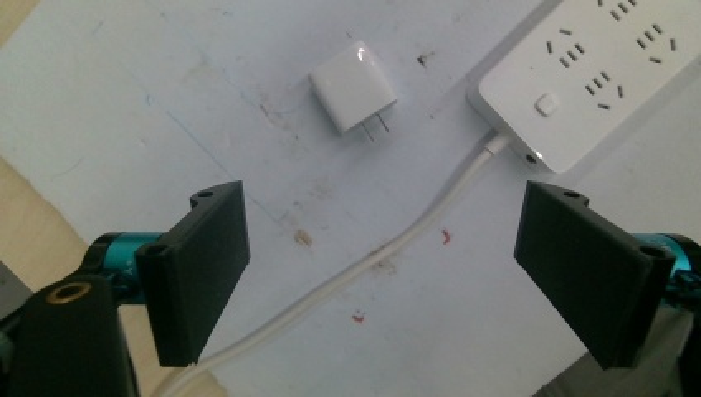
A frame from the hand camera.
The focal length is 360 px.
<question>Give the depth of the adapter at (x=352, y=85) relative to the camera.</question>
<answer>24.8 cm</answer>
<question>is the adapter at (x=352, y=85) thinner than 6 cm across</question>
<answer>yes</answer>
